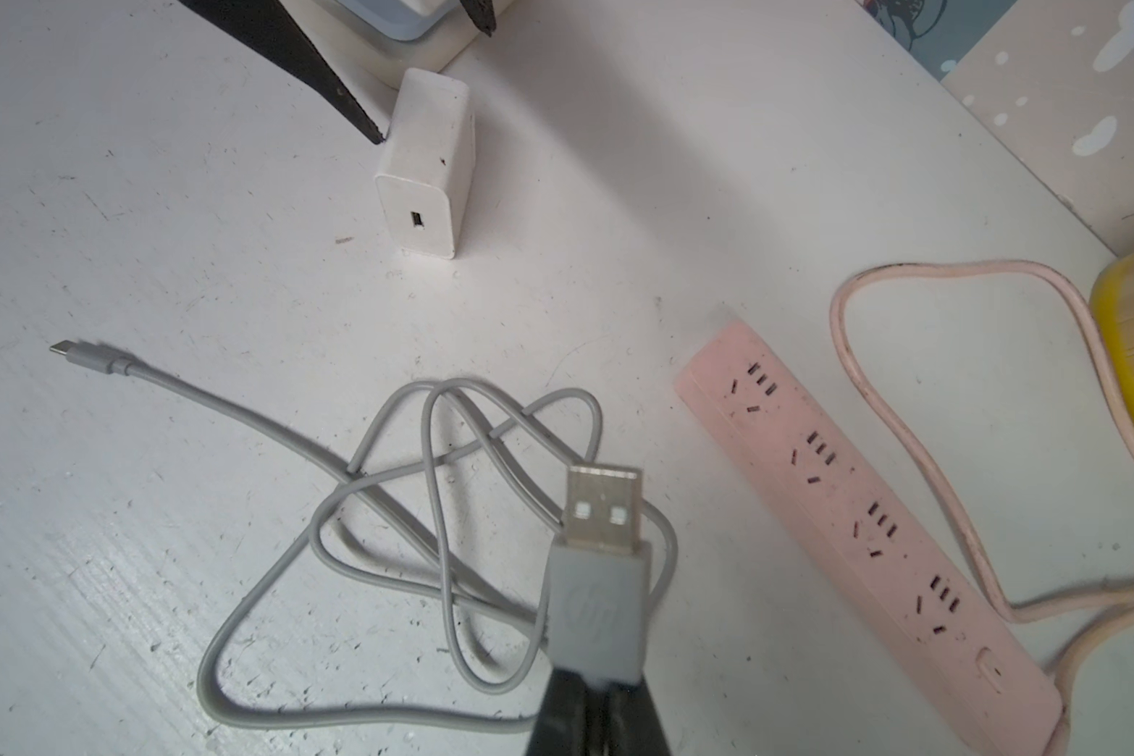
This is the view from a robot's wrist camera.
I'm curious how wide the pink power strip is. I need it in centimetres. Answer in a sentence.
Measured across, the pink power strip comes to 4.9 centimetres.

